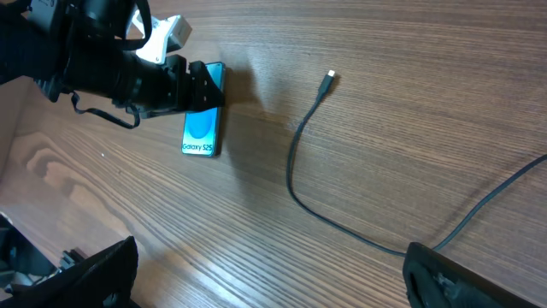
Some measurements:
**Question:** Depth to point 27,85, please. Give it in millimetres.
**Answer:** It's roughly 723 millimetres from the lens.

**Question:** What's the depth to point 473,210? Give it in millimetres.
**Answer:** Roughly 269 millimetres from the viewpoint.

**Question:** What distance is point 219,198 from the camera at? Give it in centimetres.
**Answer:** Around 40.7 centimetres.

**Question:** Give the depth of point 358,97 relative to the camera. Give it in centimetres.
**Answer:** Somewhere near 33.6 centimetres.

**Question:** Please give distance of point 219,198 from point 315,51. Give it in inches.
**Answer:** approx 9.7 inches

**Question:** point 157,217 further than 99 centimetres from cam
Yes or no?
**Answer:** No.

